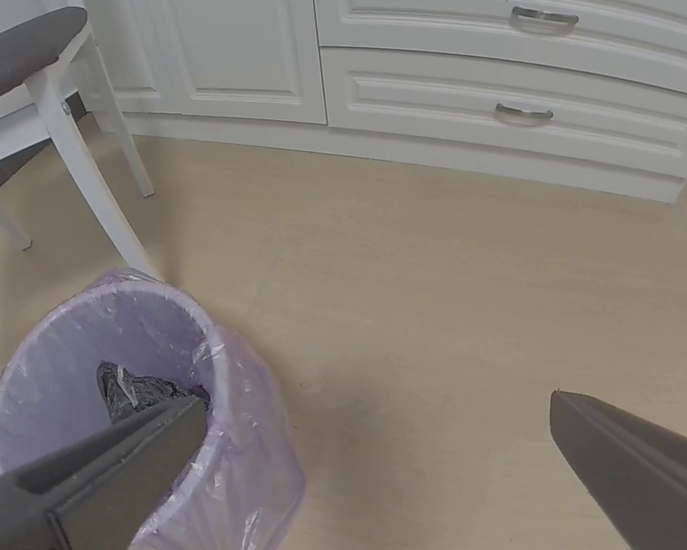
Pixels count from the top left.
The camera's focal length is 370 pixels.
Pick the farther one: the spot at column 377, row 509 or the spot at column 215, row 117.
spot at column 215, row 117

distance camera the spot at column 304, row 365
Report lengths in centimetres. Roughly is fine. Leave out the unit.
53

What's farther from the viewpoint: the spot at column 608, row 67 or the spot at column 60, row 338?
spot at column 608, row 67

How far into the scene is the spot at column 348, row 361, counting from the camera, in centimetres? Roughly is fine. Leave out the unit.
53

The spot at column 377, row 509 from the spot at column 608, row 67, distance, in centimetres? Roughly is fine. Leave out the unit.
73

